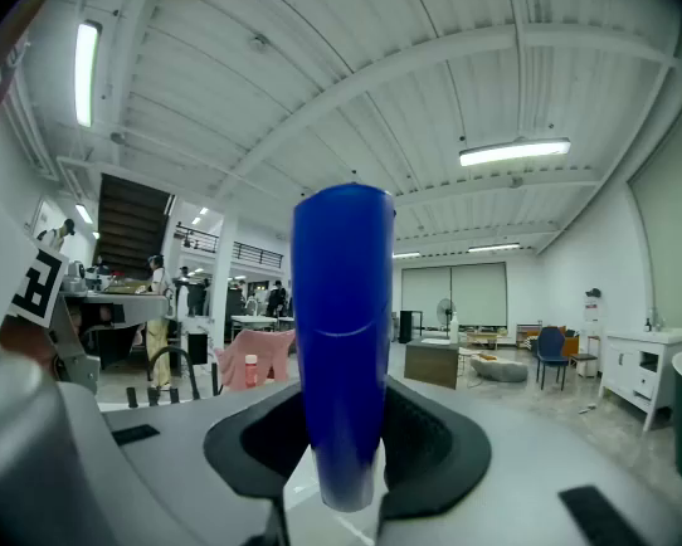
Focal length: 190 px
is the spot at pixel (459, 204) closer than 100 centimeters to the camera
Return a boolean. false
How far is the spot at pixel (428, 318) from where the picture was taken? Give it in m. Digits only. 5.35
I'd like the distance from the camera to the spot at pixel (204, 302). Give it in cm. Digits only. 302
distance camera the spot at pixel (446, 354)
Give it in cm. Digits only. 146
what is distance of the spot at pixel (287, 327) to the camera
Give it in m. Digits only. 3.90
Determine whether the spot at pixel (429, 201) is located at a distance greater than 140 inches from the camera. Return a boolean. false
